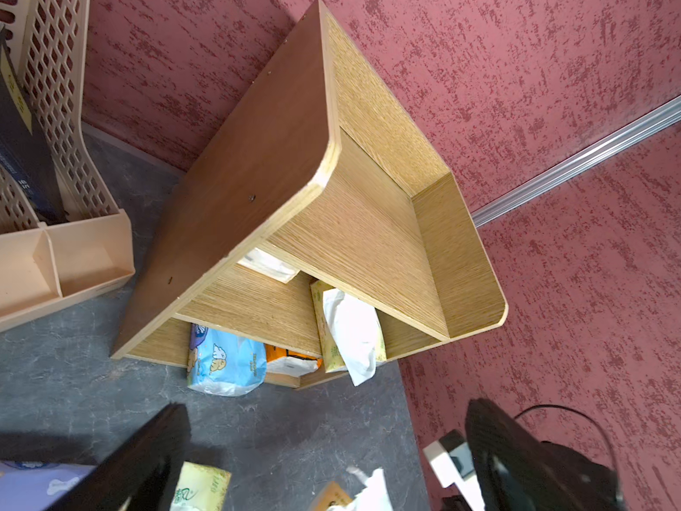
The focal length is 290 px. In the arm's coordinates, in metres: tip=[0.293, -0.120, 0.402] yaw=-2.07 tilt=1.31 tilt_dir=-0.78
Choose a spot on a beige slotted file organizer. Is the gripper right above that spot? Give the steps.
Beige slotted file organizer: at (2, 268)
Going straight down, the gripper lands at: (56, 487)
Offset right in the image: about -0.141 m
Offset up in the image: about 0.169 m
Image right, in the arm's axes = (cos(yaw), sin(yaw)) = (cos(-2.07), sin(-2.07)) = (-0.479, -0.878)
Image up, in the arm's axes = (-sin(yaw), cos(yaw)) = (0.878, -0.479)
Move = offset right * image right + offset up * image up = -0.141 * (-0.479, -0.878) + 0.169 * (0.878, -0.479) = (0.216, 0.043) m
Goal = tip + move = (0.293, -0.120) + (0.216, 0.043) = (0.509, -0.077) m
Distance to move = sqrt(0.216^2 + 0.043^2) = 0.220 m
Lined up (within 0.02 m)? 0.220 >= 0.02, so no
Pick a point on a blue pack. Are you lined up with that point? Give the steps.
Blue pack: at (228, 362)
Going straight down, the gripper lands at: (56, 487)
Offset right in the image: about 0.127 m
Offset up in the image: about 0.139 m
Image right, in the arm's axes = (cos(yaw), sin(yaw)) = (cos(-2.07), sin(-2.07)) = (-0.479, -0.878)
Image up, in the arm's axes = (-sin(yaw), cos(yaw)) = (0.878, -0.479)
Move = offset right * image right + offset up * image up = 0.127 * (-0.479, -0.878) + 0.139 * (0.878, -0.479) = (0.061, -0.178) m
Goal = tip + move = (0.293, -0.120) + (0.061, -0.178) = (0.354, -0.298) m
Distance to move = sqrt(0.061^2 + (-0.178)^2) = 0.188 m
Lined up (within 0.02 m)? 0.188 >= 0.02, so no
